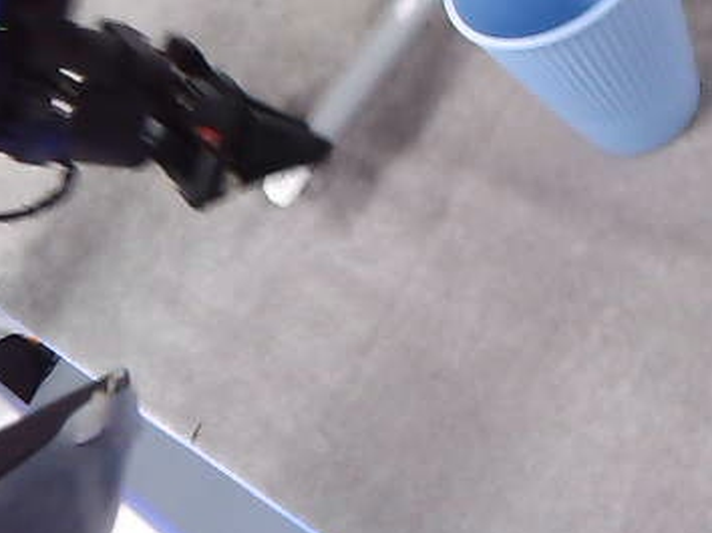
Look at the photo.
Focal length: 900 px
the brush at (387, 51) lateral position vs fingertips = left by 38 millimetres
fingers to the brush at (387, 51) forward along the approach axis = 375 millimetres
